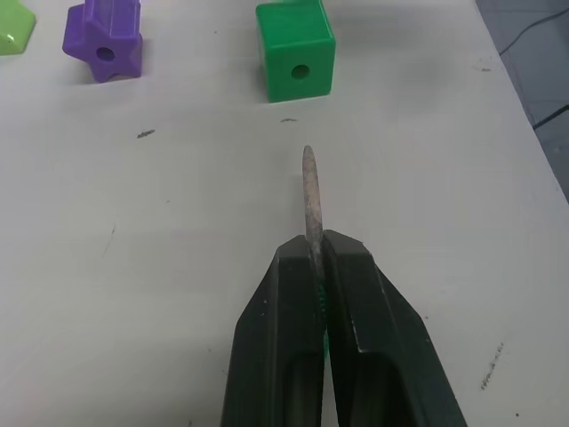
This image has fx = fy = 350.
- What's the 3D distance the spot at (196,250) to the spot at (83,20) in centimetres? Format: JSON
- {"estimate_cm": 11.2}
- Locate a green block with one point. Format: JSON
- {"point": [296, 50]}
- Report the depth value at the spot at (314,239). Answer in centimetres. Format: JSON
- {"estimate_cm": 9.6}
